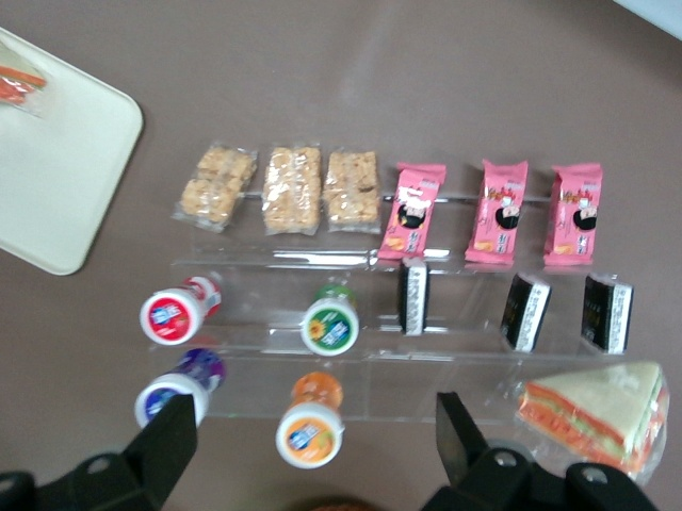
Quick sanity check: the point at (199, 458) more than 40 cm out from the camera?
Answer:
Yes
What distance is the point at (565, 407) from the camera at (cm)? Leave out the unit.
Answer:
38.7
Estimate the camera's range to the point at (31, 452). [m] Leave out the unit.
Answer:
0.610
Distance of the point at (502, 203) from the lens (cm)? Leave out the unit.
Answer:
48.0
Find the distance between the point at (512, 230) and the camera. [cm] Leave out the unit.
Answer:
48.6
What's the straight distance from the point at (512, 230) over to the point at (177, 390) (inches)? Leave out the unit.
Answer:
15.6
